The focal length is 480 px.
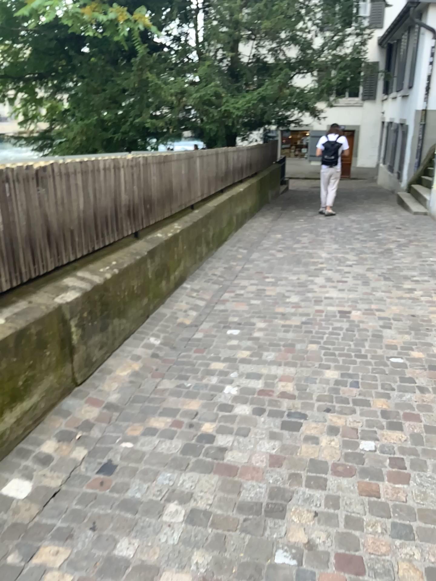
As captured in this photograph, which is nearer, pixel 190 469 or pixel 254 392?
pixel 190 469

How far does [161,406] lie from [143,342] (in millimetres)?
932

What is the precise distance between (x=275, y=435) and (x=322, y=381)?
66cm

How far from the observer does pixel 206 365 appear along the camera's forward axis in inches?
125

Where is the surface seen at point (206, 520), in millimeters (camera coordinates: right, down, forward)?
(-40, 905, 1859)

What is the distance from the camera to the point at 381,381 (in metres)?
2.89

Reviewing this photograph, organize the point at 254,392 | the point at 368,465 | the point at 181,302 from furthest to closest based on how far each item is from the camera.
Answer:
the point at 181,302 → the point at 254,392 → the point at 368,465

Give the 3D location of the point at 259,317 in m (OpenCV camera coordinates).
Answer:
(0.35, 0.28, 4.03)

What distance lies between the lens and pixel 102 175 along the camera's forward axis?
329cm

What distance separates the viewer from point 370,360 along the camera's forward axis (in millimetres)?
3172

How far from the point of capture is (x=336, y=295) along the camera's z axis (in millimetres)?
4586

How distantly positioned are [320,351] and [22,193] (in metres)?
2.13

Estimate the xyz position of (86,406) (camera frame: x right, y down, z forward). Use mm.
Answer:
(-718, 671, 2658)

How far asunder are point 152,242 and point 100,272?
3.47 ft

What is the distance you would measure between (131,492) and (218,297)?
2704mm

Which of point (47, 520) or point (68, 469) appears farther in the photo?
point (68, 469)

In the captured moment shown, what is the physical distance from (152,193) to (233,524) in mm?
3160

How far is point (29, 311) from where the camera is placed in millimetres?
2404

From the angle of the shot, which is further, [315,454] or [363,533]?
[315,454]

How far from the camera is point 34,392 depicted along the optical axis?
2379mm

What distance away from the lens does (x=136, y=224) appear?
403 centimetres

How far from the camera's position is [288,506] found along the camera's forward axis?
1.92m

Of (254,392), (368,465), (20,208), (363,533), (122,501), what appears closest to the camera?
(363,533)
